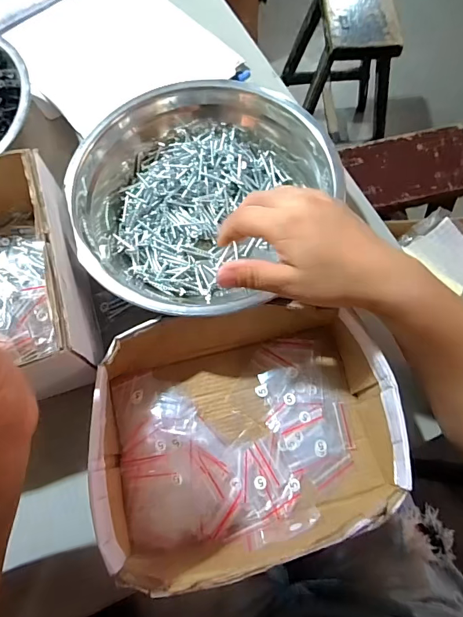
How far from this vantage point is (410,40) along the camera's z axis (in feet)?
5.69

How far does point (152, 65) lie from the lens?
516 millimetres

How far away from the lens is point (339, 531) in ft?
0.89

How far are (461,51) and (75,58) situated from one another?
1665mm

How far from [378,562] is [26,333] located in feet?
1.53

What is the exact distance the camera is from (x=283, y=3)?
1.96 metres

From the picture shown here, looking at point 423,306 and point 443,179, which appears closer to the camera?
point 423,306

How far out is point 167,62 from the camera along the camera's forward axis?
20.33 inches

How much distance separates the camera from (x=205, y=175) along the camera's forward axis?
415mm

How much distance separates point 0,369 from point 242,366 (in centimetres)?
22.6

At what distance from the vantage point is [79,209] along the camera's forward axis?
36.8 centimetres

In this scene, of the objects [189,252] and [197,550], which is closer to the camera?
[197,550]

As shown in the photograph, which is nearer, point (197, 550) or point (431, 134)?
point (197, 550)

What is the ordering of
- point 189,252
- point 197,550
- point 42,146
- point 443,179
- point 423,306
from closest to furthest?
point 423,306 → point 197,550 → point 189,252 → point 42,146 → point 443,179

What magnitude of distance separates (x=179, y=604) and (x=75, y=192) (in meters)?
0.51

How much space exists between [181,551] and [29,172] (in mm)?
334

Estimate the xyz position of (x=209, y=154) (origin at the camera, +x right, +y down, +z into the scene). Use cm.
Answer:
(-2.3, -16.2, 41.8)

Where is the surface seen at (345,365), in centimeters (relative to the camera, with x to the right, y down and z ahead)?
(10.4, 5.2, 36.5)

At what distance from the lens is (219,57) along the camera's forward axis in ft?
1.66

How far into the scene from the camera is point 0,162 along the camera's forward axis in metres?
0.39

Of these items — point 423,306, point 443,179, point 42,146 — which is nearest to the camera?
point 423,306

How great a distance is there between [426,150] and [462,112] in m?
1.03

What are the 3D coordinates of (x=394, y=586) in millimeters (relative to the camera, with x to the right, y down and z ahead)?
(188, 320, 462)
